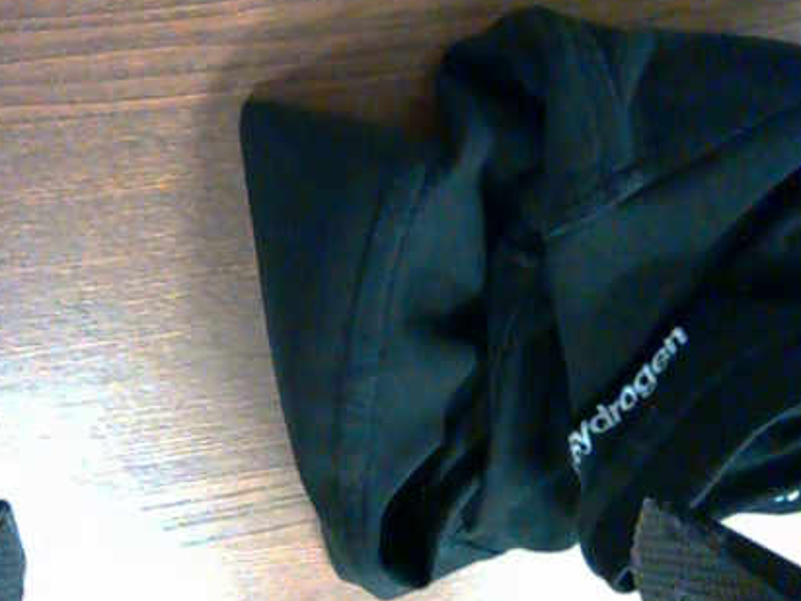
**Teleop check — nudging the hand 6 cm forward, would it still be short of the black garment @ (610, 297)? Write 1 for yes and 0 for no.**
1

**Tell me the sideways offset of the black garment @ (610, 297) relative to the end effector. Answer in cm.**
right: 7.6 cm

